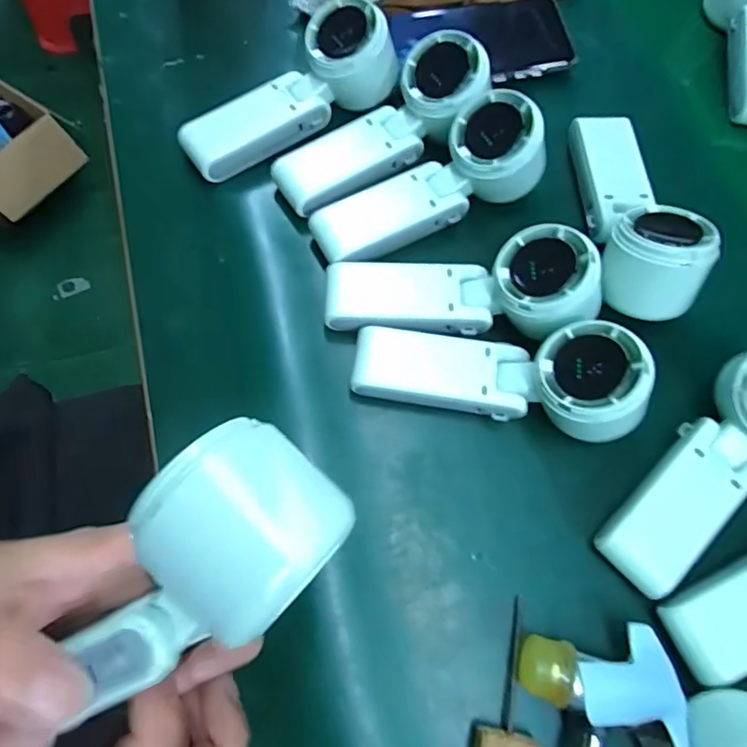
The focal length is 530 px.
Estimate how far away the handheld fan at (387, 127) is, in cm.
36.0
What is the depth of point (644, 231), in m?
0.33
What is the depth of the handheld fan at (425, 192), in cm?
34.5
